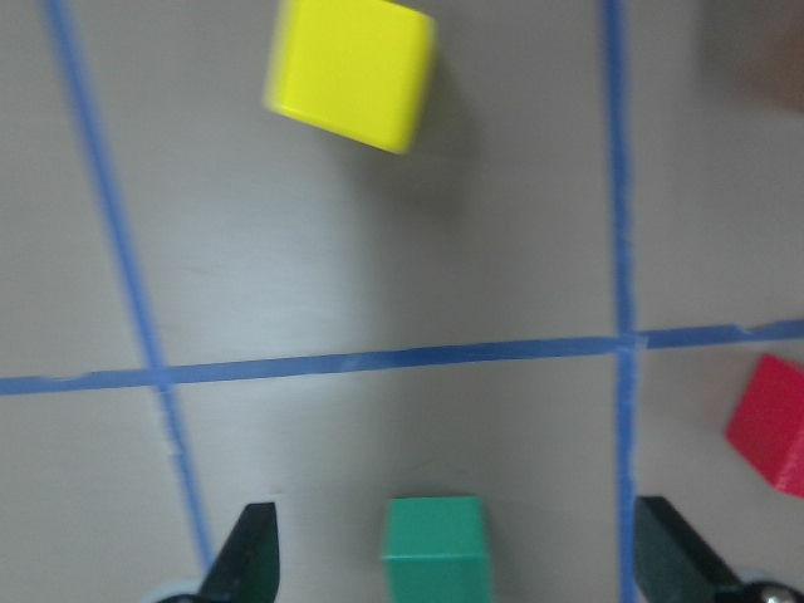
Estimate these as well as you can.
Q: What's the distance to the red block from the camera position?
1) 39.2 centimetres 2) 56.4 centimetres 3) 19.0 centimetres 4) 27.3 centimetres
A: 4)
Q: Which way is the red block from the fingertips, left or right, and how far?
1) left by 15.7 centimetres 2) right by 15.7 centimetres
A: 2)
